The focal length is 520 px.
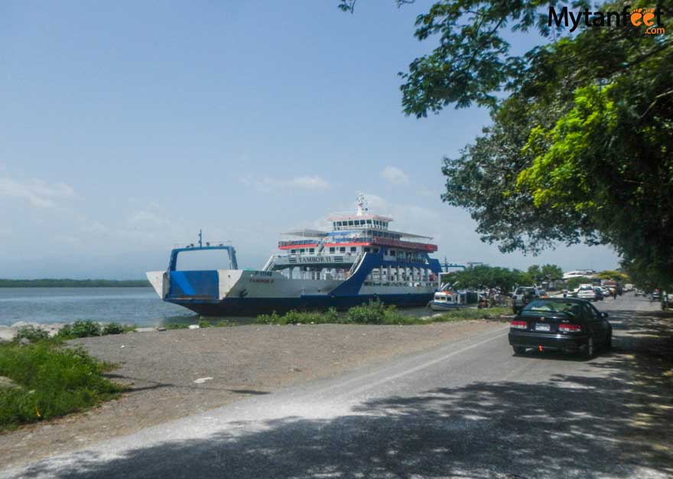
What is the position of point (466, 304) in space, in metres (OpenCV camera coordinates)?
(12.69, 6.37, 50.72)

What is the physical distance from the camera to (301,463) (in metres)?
4.37

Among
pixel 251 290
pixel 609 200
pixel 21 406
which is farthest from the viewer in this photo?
pixel 251 290

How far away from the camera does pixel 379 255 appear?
47.1 meters

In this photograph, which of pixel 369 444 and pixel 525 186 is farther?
pixel 525 186

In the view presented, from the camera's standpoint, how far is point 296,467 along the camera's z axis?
4277 mm

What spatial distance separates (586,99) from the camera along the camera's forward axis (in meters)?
7.46

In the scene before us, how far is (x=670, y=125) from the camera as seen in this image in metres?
7.43

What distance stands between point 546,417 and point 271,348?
7.89m

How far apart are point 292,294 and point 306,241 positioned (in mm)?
6696

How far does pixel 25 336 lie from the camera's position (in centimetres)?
1511

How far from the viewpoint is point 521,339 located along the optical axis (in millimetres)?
10758

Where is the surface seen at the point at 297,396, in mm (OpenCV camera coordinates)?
(-549, 2192, 7266)

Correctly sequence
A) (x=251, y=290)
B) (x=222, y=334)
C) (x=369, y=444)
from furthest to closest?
(x=251, y=290), (x=222, y=334), (x=369, y=444)

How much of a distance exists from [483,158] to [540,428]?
54.5ft

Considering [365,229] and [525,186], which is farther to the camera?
[365,229]

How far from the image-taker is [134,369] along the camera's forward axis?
9.66 m

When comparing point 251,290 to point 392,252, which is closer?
point 251,290

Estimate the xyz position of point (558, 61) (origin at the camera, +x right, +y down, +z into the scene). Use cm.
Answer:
(299, -239, 702)

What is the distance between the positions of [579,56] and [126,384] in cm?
823

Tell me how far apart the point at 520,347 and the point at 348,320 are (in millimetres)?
11168

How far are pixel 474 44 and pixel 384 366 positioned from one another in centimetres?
614

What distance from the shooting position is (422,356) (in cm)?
1161
